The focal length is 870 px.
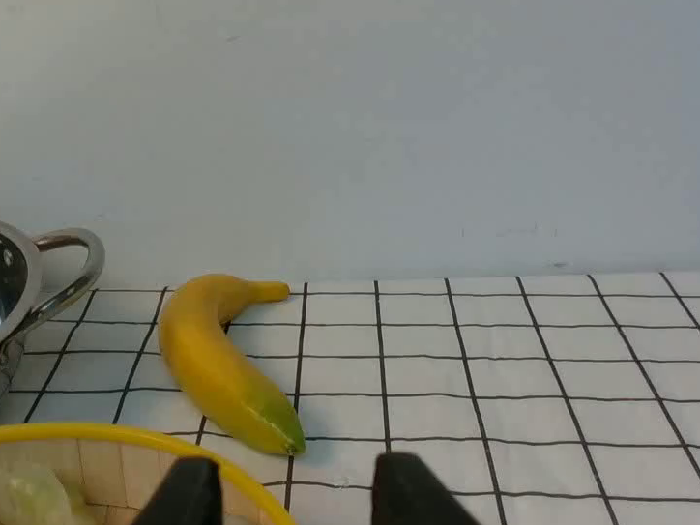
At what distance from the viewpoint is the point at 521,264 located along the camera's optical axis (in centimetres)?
61.6

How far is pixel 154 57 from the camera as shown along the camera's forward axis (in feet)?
1.77

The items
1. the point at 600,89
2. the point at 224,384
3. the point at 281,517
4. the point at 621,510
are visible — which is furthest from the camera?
the point at 600,89

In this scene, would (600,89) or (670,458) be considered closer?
(670,458)

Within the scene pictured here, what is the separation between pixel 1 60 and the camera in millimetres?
535

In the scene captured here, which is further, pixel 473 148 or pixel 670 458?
pixel 473 148

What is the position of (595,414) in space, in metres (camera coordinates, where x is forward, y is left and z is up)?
(0.467, -0.126, -0.079)

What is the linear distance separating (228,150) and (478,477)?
268 millimetres

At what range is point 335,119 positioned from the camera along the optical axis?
1.853 ft

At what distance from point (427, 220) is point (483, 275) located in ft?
0.19

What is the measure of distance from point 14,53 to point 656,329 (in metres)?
0.43

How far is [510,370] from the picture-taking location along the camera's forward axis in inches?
19.84

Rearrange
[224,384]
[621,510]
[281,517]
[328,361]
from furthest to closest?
[328,361] > [224,384] > [621,510] > [281,517]

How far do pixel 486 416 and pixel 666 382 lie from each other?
0.11m

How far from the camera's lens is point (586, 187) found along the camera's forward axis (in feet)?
1.95

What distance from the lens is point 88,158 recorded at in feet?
1.85

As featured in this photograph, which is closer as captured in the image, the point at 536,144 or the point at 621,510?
the point at 621,510

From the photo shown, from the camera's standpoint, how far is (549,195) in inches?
23.44

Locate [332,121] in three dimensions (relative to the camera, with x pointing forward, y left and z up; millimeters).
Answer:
(564, 12, 90)

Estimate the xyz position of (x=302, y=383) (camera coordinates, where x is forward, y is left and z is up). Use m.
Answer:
(0.488, 0.027, -0.068)

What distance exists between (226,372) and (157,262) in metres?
0.18

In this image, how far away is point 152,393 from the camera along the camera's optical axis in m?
0.47

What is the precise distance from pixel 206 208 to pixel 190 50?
0.10m
